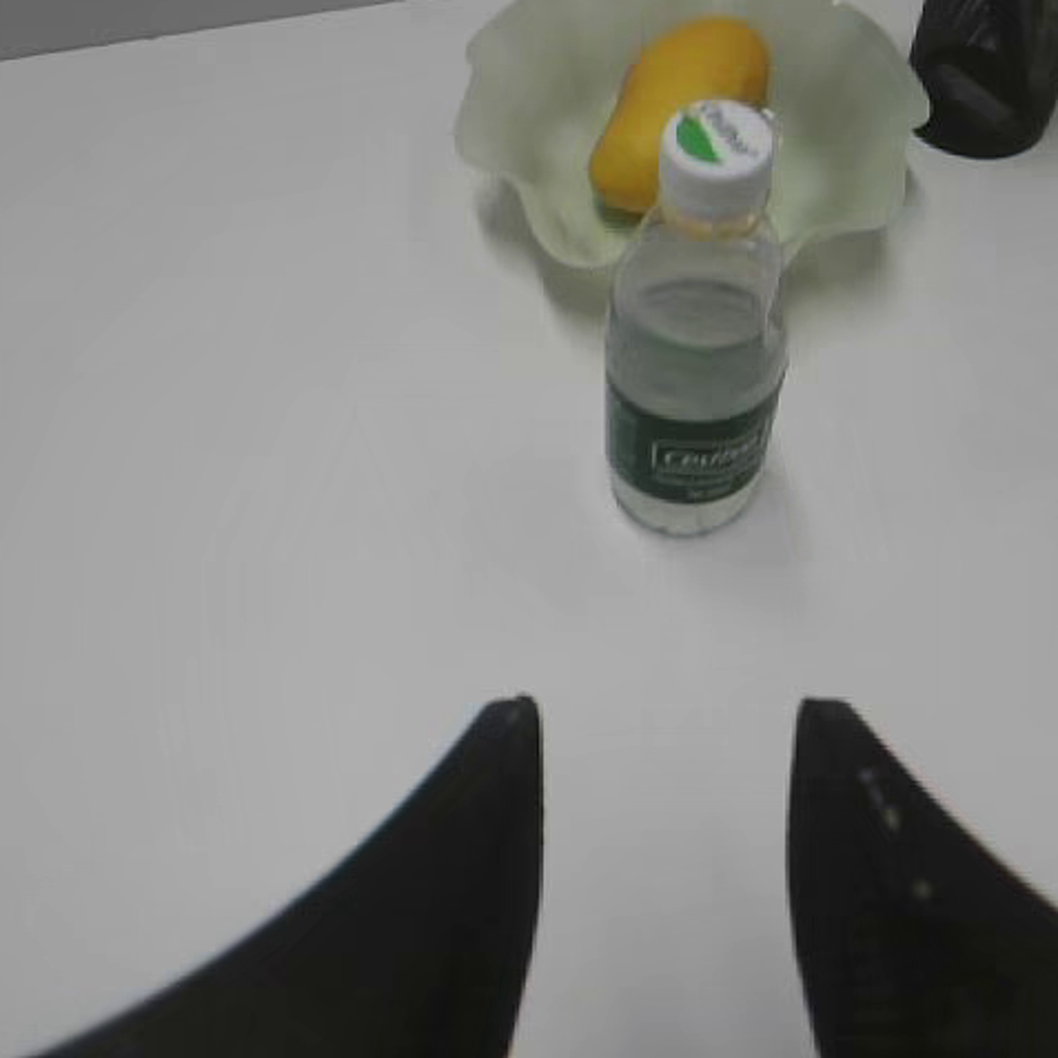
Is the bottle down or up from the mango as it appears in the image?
down
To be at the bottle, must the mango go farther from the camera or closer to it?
closer
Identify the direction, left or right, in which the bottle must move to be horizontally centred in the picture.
left
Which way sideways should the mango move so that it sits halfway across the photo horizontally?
left
